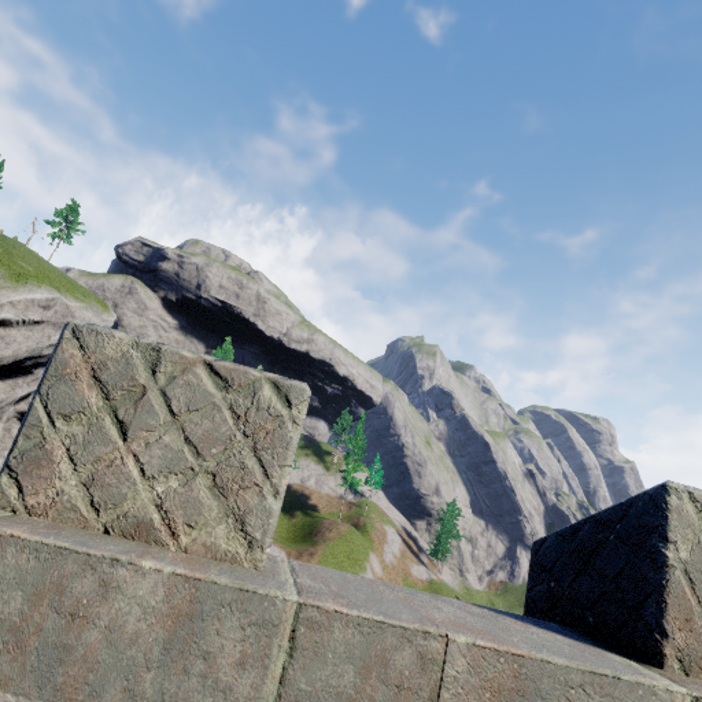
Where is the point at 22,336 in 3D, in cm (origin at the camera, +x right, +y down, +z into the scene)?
(-2630, -109, 3382)

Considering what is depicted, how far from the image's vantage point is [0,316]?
31.2 m

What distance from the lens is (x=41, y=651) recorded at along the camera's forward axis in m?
1.57

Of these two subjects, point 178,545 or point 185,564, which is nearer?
point 185,564

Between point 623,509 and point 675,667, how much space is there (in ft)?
2.70

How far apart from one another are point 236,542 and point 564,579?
238 centimetres

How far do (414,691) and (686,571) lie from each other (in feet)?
5.65

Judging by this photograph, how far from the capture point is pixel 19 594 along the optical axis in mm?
1606

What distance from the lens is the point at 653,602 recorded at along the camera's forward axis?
2.44 m

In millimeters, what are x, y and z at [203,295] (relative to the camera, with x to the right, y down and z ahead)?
(-25028, -9185, 73104)

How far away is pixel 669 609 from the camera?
239 cm

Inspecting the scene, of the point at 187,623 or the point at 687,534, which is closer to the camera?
the point at 187,623

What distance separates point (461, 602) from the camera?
272 centimetres

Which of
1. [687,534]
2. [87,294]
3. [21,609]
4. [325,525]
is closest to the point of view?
[21,609]

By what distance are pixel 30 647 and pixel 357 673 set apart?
4.18 ft

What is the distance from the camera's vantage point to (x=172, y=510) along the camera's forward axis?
2112 millimetres

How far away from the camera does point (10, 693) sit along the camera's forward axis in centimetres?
152

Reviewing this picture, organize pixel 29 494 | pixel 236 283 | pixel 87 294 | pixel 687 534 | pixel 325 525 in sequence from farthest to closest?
pixel 236 283, pixel 325 525, pixel 87 294, pixel 687 534, pixel 29 494

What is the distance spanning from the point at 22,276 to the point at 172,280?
40250mm

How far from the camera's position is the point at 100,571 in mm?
1682

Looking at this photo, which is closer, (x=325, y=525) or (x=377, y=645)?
(x=377, y=645)

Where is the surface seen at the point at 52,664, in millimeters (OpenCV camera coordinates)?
(-1136, 1193, 1569)

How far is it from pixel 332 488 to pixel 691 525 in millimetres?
75460
